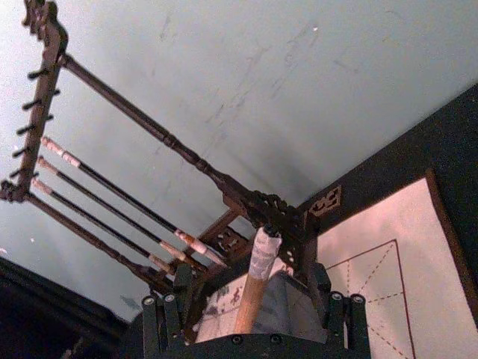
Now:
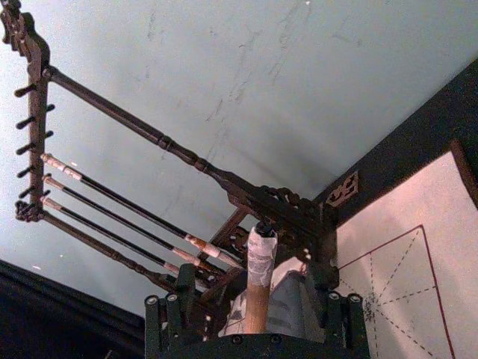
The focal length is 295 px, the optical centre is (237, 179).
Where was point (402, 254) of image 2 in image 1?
[377, 263]
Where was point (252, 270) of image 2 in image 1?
[255, 265]
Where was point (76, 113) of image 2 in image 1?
[74, 99]
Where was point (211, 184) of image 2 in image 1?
[203, 183]
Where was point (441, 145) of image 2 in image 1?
[417, 172]
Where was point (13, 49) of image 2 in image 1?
[31, 33]
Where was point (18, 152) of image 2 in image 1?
[17, 133]
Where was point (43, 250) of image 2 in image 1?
[13, 233]
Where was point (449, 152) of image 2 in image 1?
[424, 179]
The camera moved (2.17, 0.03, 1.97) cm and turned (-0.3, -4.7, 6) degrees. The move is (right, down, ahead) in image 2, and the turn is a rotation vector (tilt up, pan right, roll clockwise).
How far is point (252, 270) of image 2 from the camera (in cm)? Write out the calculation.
Match in image 1: (255, 265)
Lens distortion: small
With the camera's turn undone = (255, 265) rotated by (0.3, 4.7, -6) degrees = (288, 261)
Parallax in x = 288 - 252 = 36 px
Pixels from centre = 288 - 237 = 51 px
Depth = (focal length * move right - pixels from centre * move ahead) / parallax = (295 * 2.17 - 51 * 1.97) / 36 = (640.15 - 100.47) / 36 = 539.68 / 36 = 15.0 cm
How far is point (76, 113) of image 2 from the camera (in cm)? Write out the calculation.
Match in image 1: (74, 99)
Lens distortion: small
With the camera's turn undone = (74, 99) rotated by (0.3, 4.7, -6) degrees = (97, 116)
Parallax in x = 97 - 76 = 21 px
Pixels from centre = 97 - 237 = -140 px
Depth = (focal length * move right - pixels from centre * move ahead) / parallax = (295 * 2.17 - (-140) * 1.97) / 21 = (640.15 - (-275.8)) / 21 = 915.95 / 21 = 43.6 cm
